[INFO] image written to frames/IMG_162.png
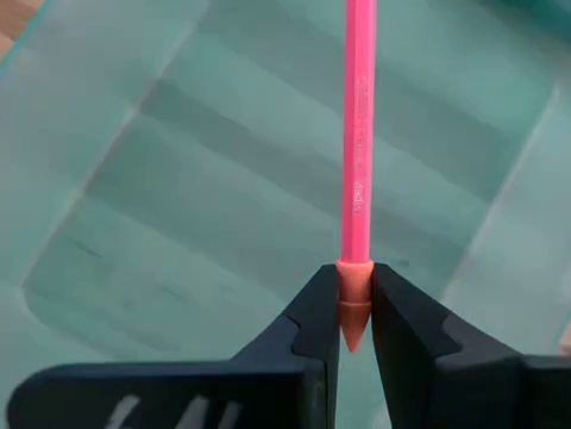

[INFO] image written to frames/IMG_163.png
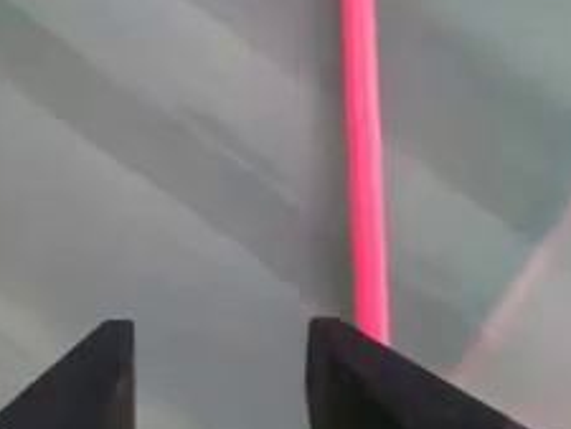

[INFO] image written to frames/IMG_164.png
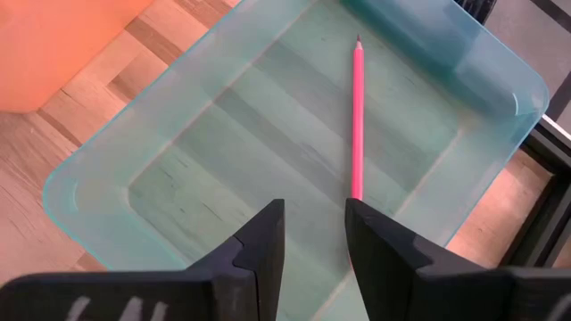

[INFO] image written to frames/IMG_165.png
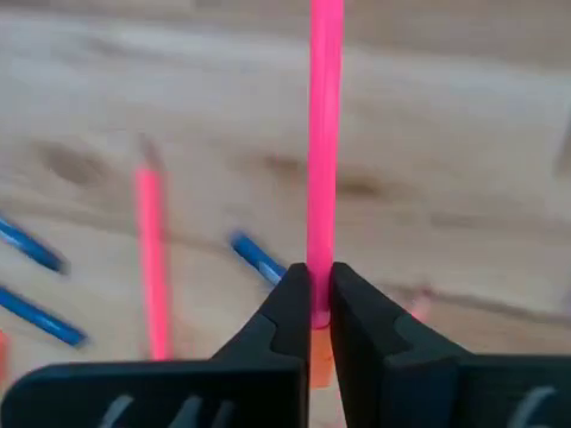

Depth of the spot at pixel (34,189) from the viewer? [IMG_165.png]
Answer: 196 mm
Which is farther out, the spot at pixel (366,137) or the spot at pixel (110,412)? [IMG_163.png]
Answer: The spot at pixel (366,137)
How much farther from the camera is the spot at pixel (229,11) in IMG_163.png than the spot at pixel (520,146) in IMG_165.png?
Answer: 76 mm
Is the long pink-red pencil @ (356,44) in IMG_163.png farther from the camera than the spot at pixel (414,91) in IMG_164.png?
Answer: No
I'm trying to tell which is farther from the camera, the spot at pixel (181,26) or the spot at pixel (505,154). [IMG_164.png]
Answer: The spot at pixel (181,26)
